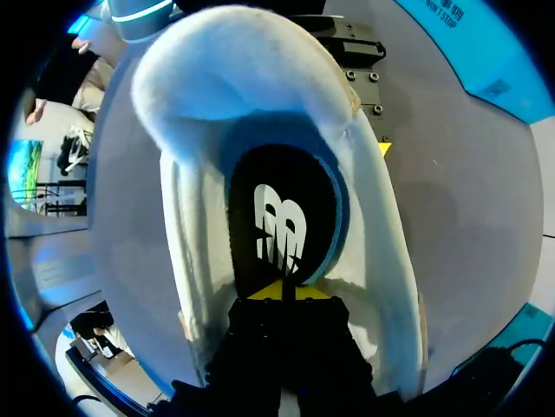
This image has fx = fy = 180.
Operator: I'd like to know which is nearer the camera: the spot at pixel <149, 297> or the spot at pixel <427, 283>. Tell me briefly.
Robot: Going with the spot at pixel <427, 283>.
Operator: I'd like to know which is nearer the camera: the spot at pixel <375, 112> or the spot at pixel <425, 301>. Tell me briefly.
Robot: Going with the spot at pixel <375, 112>.
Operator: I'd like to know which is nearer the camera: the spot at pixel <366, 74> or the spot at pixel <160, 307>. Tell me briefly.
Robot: Going with the spot at pixel <366, 74>.
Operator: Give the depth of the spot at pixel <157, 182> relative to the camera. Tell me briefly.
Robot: Somewhere near 15.3 cm.
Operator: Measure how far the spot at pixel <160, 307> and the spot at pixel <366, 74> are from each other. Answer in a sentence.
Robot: My estimate is 29.6 cm.
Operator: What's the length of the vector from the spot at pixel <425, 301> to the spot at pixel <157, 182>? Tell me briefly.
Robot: Around 29.4 cm, point to point.
